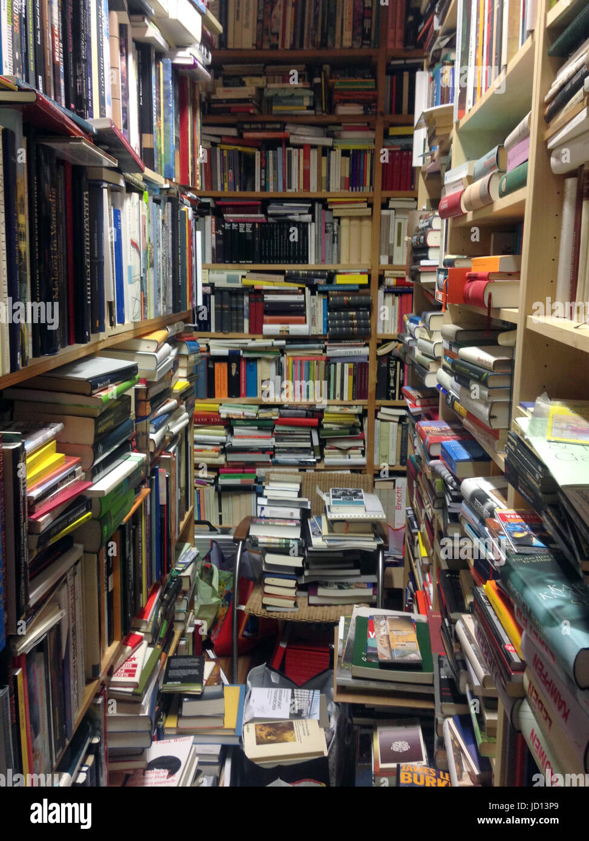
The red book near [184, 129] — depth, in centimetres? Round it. 271 centimetres.
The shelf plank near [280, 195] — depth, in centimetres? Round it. 401 centimetres.
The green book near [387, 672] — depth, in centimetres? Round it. 260 centimetres.
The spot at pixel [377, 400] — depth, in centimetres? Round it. 413 centimetres.
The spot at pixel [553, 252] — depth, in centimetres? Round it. 184 centimetres.
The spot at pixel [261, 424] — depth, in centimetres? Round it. 412 centimetres.
